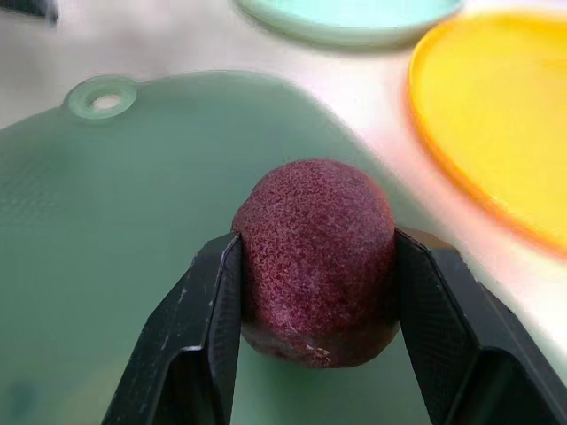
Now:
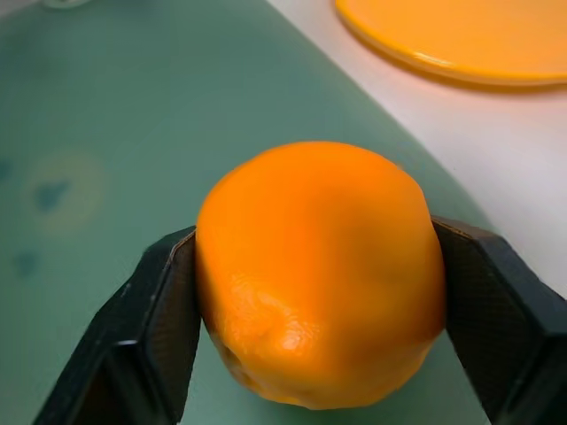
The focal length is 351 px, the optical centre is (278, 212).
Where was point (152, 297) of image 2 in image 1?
on the gripper
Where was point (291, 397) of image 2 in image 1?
moved
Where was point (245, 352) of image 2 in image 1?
moved
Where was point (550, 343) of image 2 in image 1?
on the gripper
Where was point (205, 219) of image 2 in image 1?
moved
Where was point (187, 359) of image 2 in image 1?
on the gripper
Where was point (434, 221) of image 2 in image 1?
on the gripper
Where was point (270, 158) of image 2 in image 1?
moved
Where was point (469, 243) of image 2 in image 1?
on the gripper
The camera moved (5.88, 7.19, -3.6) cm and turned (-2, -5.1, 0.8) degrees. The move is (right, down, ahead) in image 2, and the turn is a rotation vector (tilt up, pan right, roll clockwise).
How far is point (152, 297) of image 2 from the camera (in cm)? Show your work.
Same point in image 1: it moves with the camera, so can't triangulate
Depth by eye ≈ 6.3 cm
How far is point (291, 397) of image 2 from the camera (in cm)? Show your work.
Same point in image 1: it moved, so can't triangulate
Depth by eye ≈ 7.2 cm
